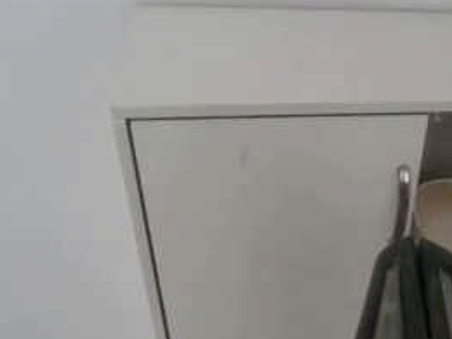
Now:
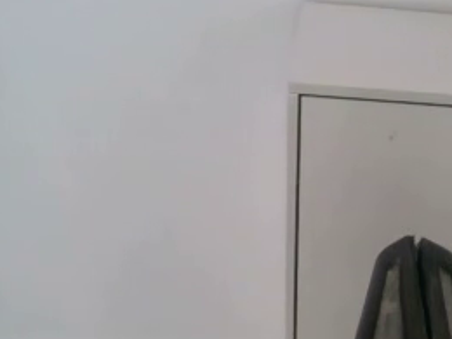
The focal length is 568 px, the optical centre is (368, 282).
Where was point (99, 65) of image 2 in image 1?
out of view
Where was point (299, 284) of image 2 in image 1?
[169, 323]
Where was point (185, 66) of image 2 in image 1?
[8, 89]
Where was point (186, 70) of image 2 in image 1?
[10, 92]
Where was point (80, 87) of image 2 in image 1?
out of view
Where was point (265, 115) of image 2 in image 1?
[113, 135]
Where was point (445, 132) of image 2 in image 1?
[303, 144]
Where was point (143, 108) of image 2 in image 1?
out of view
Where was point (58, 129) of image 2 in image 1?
out of view
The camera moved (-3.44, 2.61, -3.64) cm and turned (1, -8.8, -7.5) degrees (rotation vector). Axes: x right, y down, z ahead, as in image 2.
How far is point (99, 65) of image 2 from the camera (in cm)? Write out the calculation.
Same point in image 1: out of view, so can't triangulate
Estimated depth ≈ 67.6 cm
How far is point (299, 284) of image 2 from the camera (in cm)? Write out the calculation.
Same point in image 1: (169, 323)
Lens distortion: small
Without the rotation = (169, 323) rotated by (-1, 8.8, 7.5) degrees = (258, 311)
Parallax in x = 258 − 299 = -41 px
Pixels from centre = 258 − 368 = -110 px
Depth = (focal length × move right − pixels from centre × move ahead) ÷ parallax = (568 × (-3.44) − (-110) × (-3.64)) ÷ (-41) = (-1953.92 − 400.4) ÷ (-41) = -2354.32 ÷ (-41) = 57.4 cm
